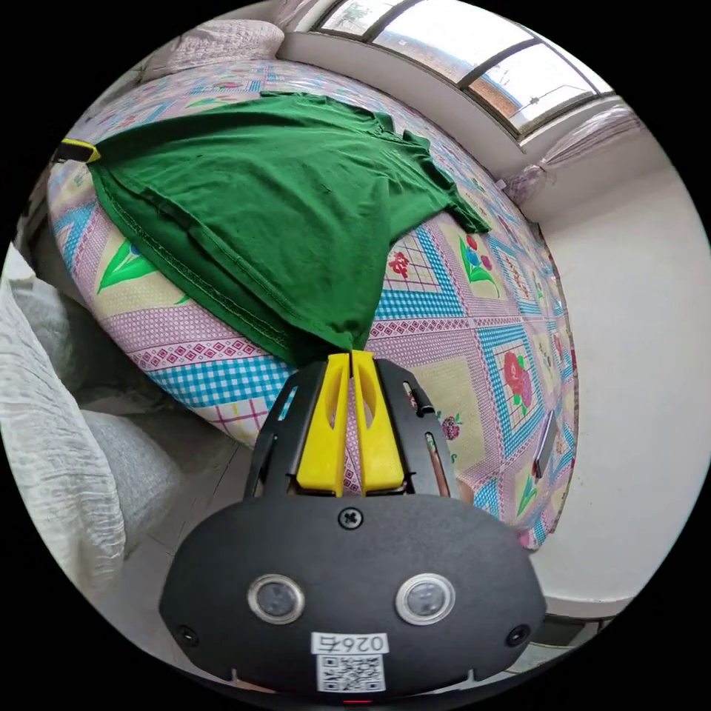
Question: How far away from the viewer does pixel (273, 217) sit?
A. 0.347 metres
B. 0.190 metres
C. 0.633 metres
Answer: B. 0.190 metres

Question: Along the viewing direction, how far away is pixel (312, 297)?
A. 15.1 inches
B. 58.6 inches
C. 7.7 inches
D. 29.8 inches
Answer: C. 7.7 inches

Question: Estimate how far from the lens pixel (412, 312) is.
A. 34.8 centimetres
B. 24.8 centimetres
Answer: B. 24.8 centimetres

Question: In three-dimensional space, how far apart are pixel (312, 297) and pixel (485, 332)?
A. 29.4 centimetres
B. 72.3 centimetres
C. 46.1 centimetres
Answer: A. 29.4 centimetres

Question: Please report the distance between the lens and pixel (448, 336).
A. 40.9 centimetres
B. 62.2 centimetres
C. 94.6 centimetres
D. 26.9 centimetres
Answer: D. 26.9 centimetres

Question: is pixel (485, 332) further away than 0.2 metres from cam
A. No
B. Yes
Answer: B. Yes

